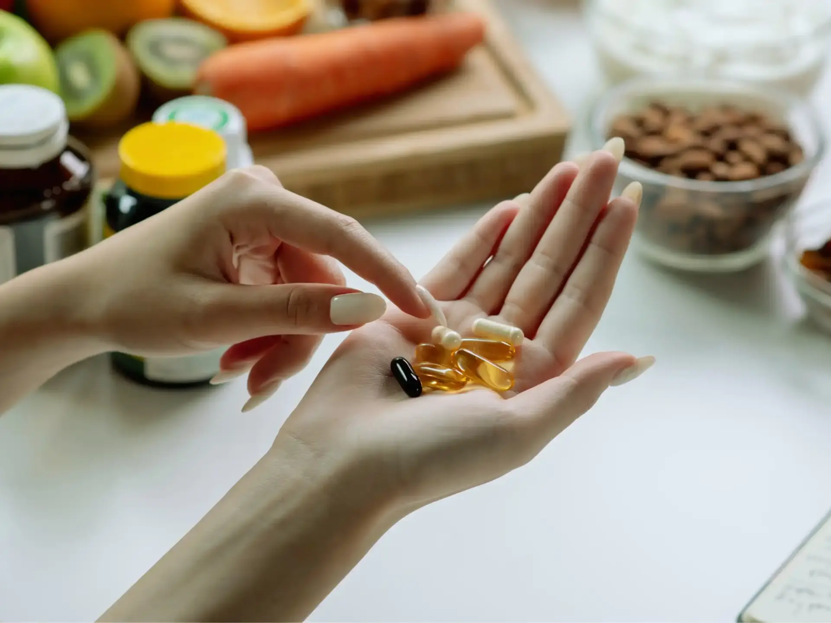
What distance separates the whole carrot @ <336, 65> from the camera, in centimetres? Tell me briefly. The depth of the whole carrot @ <336, 65> is 90.3 cm.
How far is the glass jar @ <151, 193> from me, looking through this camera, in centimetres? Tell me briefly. The glass jar @ <151, 193> is at a depth of 74.2 cm.
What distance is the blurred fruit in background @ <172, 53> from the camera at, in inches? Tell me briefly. In camera coordinates, the blurred fruit in background @ <172, 53> has a depth of 35.2 in.
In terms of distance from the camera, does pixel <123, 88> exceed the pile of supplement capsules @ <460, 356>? Yes
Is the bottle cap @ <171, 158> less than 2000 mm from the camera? Yes
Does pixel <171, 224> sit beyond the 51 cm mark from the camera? Yes
